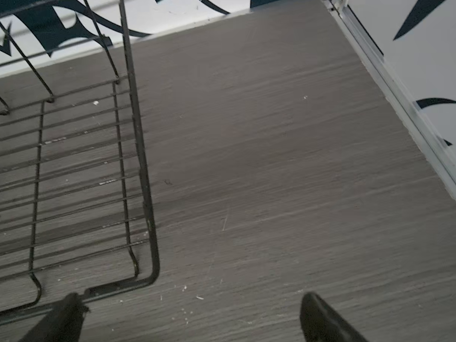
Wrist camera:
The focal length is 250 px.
Operator: Sideways distance, fingertips to the rack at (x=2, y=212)? Report lengths in cm. Return JSON. Count left as positive.
Robot: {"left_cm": 24.6}
Operator: What's the distance to the rack from the camera position? Report lengths in cm. Return JSON.
Robot: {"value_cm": 33.1}
